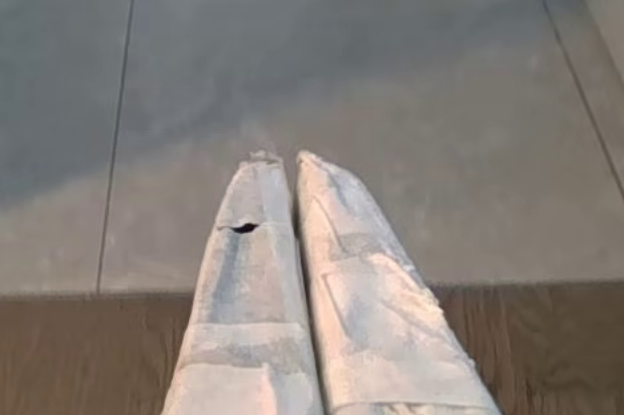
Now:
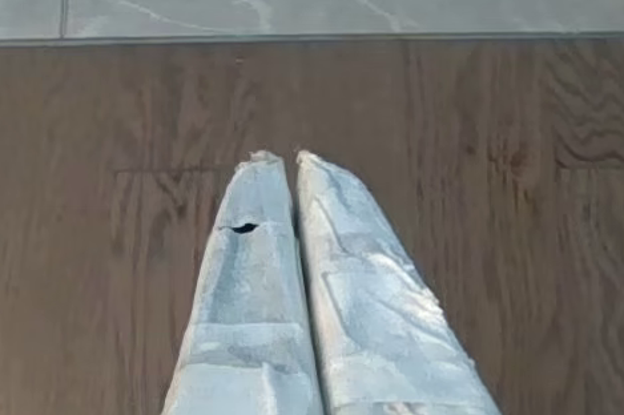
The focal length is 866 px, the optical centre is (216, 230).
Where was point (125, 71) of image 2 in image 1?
[150, 317]
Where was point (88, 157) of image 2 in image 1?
[116, 388]
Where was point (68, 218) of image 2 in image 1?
out of view
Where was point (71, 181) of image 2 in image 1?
[100, 408]
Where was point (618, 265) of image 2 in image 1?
out of view
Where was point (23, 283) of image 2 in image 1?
out of view
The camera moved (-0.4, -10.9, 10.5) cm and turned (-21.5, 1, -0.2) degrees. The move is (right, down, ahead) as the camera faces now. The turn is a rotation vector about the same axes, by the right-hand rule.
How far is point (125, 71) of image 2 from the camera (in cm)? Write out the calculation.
Match in image 1: (150, 317)
Lens distortion: small
Corrected for the turn = (150, 317) rotated by (21.5, -1, 0.2) degrees = (132, -15)
Disparity in y = -15 − 71 = -86 px
Pixels from centre = -15 − 230 = -245 px
Depth = (focal length × move down − pixels from centre × move ahead) / disparity = (866 × (-10.9) − (-245) × 10.5) / (-86) = (-9439.4 − (-2572.5)) / (-86) = -6866.9 / (-86) = 79.8 cm
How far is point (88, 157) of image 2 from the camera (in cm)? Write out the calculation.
Match in image 1: (116, 388)
Lens distortion: small
Corrected for the turn = (116, 388) rotated by (21.5, -1, 0.2) degrees = (100, 59)
Disparity in y = 59 − 157 = -98 px
Pixels from centre = 59 − 230 = -171 px
Depth = (focal length × move down − pixels from centre × move ahead) / disparity = (866 × (-10.9) − (-171) × 10.5) / (-98) = (-9439.4 − (-1795.5)) / (-98) = -7643.9 / (-98) = 78.0 cm
